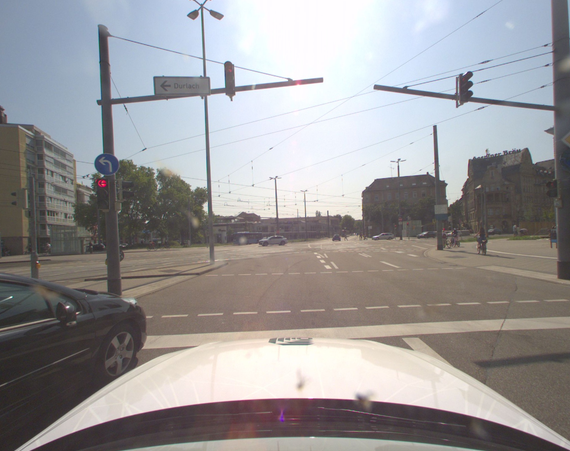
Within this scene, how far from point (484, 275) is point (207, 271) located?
11.1m

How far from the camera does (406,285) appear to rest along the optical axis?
8.09 metres

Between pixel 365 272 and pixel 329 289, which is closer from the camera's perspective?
pixel 329 289

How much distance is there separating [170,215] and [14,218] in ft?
86.2

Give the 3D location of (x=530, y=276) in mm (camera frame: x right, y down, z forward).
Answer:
(8507, 1742, 9177)

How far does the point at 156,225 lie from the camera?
63.9 meters

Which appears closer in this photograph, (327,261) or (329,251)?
(327,261)

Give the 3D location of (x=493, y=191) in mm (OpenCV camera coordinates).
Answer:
(60228, -9718, 77414)

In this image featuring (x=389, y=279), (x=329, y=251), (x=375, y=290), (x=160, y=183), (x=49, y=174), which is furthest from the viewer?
(x=160, y=183)

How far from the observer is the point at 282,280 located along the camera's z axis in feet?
30.6

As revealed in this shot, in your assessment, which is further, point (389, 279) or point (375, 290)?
point (389, 279)

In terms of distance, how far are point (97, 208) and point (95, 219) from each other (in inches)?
100

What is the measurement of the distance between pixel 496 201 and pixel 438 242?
7329 centimetres

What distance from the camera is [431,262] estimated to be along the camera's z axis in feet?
47.2

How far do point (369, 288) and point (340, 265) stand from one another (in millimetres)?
6494

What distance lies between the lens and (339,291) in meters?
7.30

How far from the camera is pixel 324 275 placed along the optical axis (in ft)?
34.4

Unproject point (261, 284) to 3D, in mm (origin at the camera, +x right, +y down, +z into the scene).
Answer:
(-774, 1906, 8691)

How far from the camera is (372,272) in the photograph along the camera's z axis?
10948 millimetres

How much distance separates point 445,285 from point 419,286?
0.79m

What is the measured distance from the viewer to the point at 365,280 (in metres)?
9.18

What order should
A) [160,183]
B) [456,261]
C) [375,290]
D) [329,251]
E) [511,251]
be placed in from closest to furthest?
[375,290] < [456,261] < [511,251] < [329,251] < [160,183]

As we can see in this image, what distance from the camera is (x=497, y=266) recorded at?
11.8 metres
